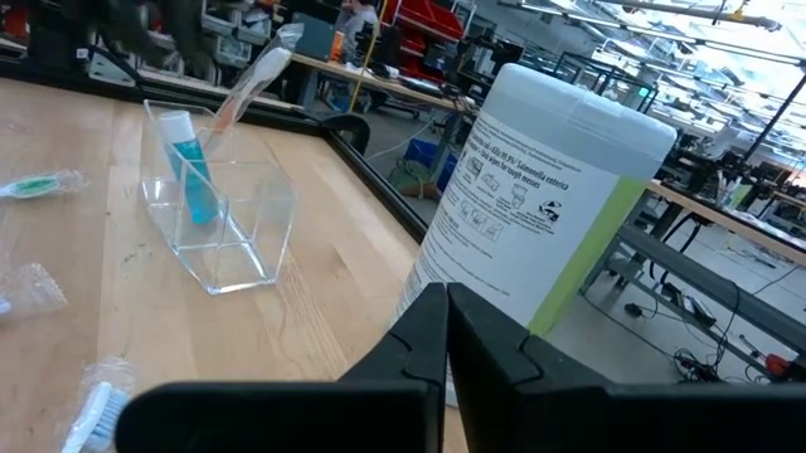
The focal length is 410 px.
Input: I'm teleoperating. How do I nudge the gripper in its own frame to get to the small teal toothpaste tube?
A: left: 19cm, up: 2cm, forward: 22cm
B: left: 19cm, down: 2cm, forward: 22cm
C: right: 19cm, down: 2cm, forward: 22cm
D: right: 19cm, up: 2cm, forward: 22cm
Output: A
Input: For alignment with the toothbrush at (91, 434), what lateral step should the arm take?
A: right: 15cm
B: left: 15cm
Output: B
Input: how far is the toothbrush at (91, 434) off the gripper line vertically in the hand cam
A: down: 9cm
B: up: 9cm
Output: A
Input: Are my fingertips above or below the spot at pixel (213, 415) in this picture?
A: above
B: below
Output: A
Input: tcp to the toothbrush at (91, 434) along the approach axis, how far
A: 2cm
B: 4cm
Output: B
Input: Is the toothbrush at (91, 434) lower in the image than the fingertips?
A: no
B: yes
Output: B
